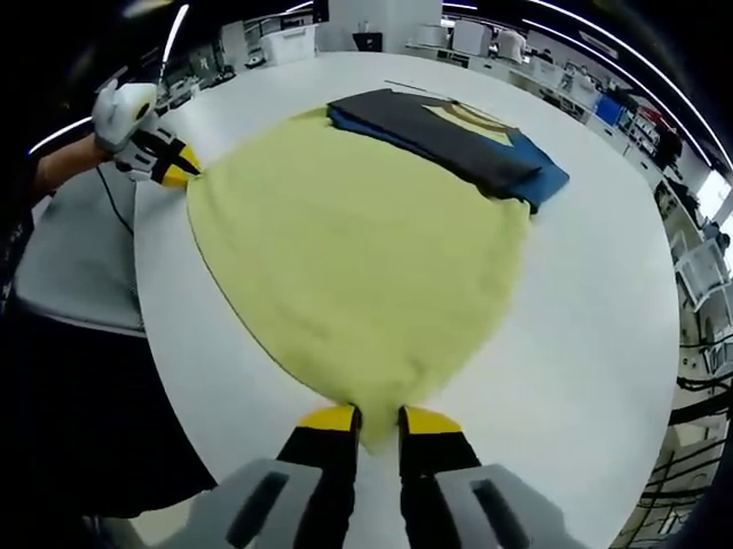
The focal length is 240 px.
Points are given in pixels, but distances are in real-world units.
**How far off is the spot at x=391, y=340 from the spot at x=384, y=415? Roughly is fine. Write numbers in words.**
Four centimetres.

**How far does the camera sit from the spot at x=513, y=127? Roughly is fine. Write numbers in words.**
Twenty-eight centimetres.

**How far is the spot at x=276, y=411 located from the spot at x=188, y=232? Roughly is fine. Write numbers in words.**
Nineteen centimetres.

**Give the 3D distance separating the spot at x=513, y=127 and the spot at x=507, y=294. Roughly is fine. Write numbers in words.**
Thirty-three centimetres.

